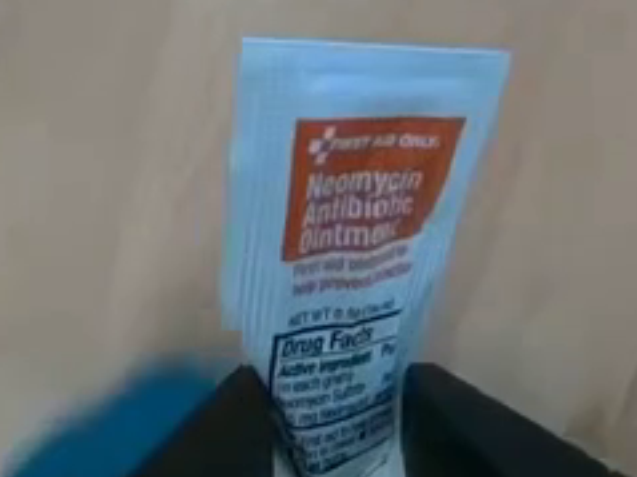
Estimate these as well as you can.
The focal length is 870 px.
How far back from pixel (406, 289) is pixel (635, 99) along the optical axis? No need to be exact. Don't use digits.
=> ten centimetres
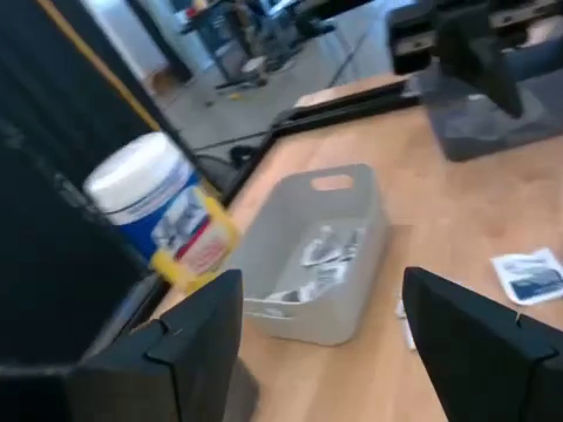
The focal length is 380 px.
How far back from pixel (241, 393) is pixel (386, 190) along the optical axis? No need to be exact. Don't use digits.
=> sixteen centimetres
